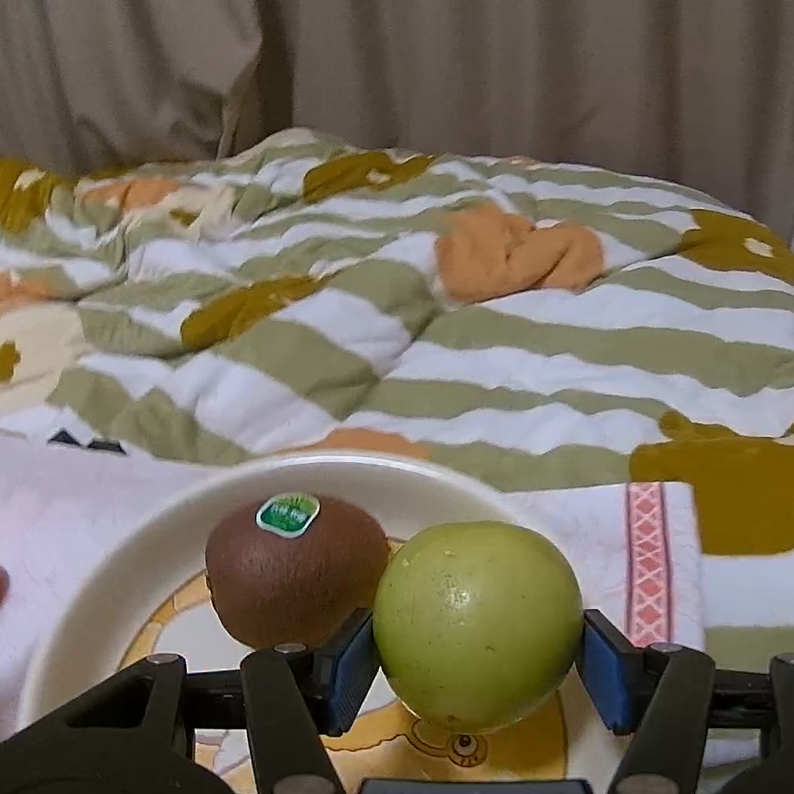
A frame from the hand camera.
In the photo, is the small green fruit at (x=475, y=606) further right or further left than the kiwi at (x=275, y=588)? right
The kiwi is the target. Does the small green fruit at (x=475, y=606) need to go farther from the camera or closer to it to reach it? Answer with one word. farther
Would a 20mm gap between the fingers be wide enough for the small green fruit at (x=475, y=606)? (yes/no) no
